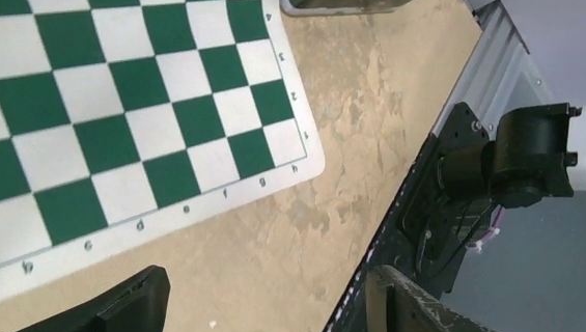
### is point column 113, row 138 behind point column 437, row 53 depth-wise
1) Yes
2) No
2

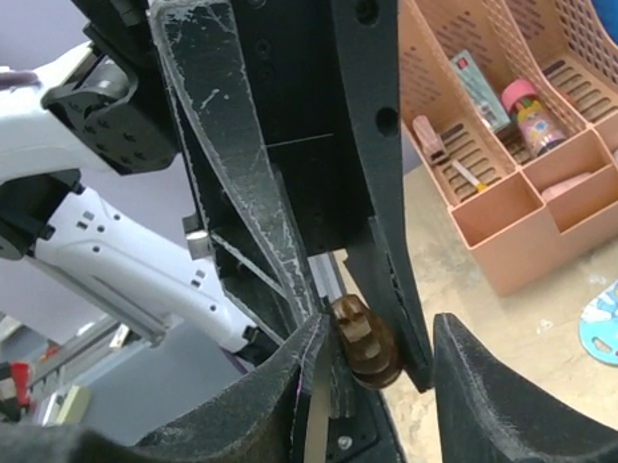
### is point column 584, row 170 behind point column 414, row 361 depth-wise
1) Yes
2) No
1

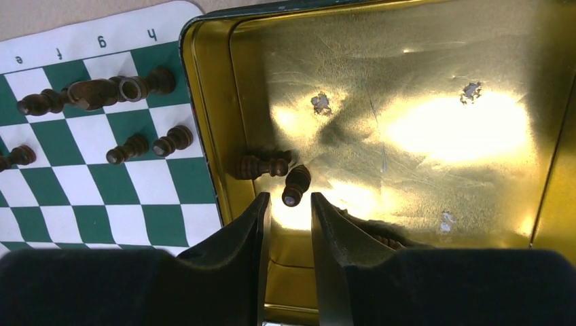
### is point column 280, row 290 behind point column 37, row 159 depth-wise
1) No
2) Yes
1

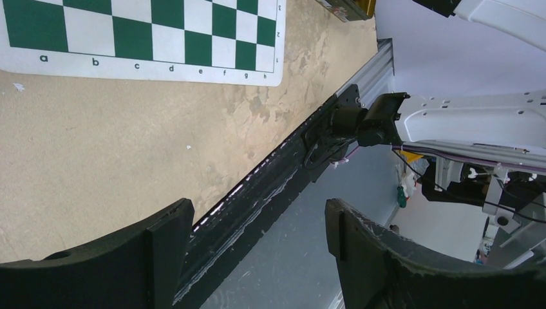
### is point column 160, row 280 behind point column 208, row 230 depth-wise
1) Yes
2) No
2

